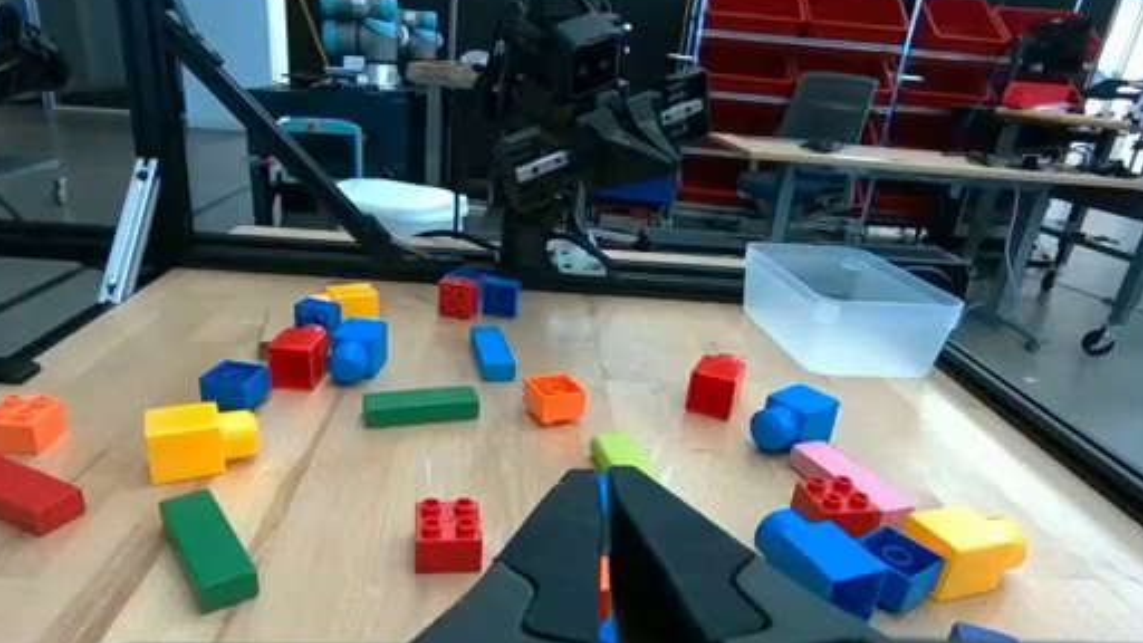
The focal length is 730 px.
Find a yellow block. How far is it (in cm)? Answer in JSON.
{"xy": [981, 543], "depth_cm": 34.3}
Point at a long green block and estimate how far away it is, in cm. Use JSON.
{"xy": [213, 554], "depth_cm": 31.6}
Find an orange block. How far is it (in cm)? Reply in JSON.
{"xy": [23, 425], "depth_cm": 39.3}
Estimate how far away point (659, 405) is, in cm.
52.1
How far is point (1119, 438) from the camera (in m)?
2.319
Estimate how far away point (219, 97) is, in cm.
71.0
